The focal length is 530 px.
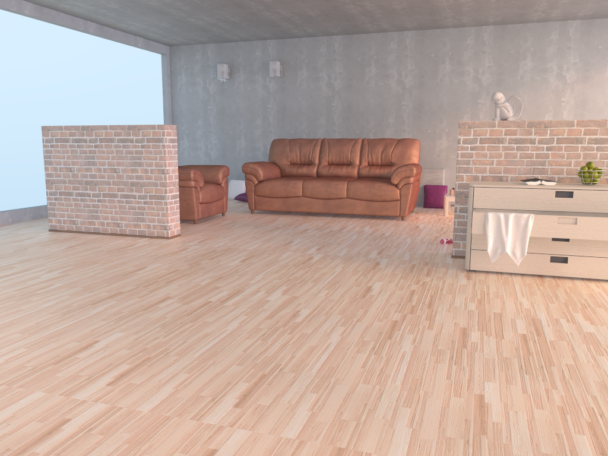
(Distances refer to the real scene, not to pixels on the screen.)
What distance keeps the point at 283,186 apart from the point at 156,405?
4.86 metres

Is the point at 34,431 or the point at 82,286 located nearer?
the point at 34,431

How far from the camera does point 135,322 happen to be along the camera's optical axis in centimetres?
264

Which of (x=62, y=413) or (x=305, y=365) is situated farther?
(x=305, y=365)

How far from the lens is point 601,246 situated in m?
3.39

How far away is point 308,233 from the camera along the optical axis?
5.26 m

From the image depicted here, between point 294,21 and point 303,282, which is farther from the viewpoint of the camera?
point 294,21

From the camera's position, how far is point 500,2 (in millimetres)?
5964

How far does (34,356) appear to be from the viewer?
221 centimetres

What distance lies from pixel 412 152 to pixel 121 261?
160 inches

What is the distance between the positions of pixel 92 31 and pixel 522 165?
228 inches

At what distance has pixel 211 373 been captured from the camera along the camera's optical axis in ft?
6.72

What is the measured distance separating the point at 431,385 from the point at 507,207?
195 cm

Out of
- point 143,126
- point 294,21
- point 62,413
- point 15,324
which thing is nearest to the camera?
point 62,413

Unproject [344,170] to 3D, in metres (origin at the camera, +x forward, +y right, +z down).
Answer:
(6.87, 0.53, -0.75)

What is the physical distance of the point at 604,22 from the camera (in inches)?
264

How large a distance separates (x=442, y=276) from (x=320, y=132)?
491cm

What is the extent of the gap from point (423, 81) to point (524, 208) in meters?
4.45

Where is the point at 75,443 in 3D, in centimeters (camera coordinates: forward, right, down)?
(157, -68, 64)

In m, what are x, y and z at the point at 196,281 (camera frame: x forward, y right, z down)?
(3.42, -0.70, 0.35)

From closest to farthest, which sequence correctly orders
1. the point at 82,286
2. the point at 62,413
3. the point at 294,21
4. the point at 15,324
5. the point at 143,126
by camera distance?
the point at 62,413 → the point at 15,324 → the point at 82,286 → the point at 143,126 → the point at 294,21

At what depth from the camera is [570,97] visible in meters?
6.94

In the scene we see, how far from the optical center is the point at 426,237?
5.07m
